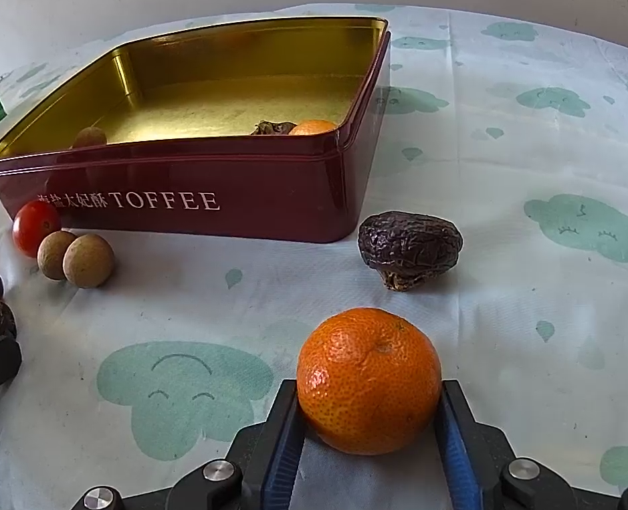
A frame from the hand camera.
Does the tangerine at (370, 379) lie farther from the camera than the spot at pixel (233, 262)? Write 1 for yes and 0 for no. 0
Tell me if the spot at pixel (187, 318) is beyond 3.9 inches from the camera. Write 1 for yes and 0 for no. 1
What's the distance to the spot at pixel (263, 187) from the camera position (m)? 0.157
